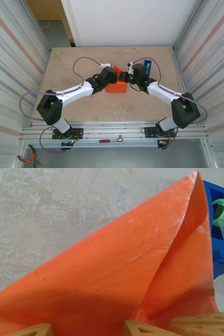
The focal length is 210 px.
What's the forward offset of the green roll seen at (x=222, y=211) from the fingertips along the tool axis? 246 mm
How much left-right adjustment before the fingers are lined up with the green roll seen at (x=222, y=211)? right by 210 mm
